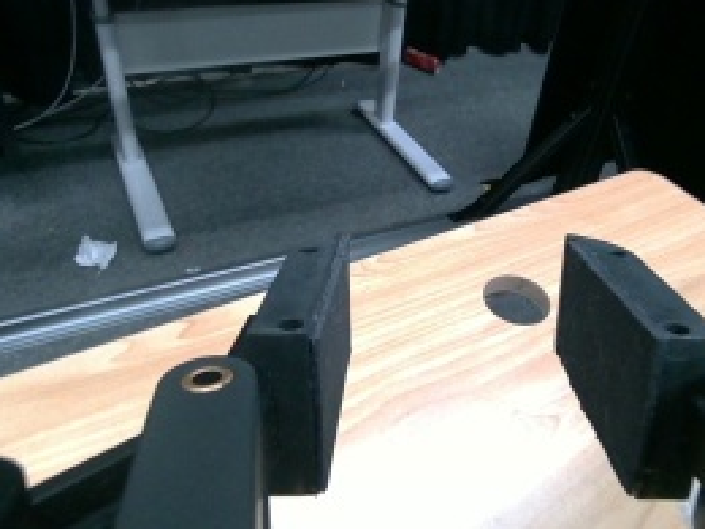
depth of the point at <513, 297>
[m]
Somewhere near 0.423 m.
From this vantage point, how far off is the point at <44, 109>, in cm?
That's 170.2 cm.
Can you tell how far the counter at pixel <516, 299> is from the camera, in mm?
422 mm from the camera.
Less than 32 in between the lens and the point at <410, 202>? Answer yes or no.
no
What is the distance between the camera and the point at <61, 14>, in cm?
It's about 160.5 cm away.
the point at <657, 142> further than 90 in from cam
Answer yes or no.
no
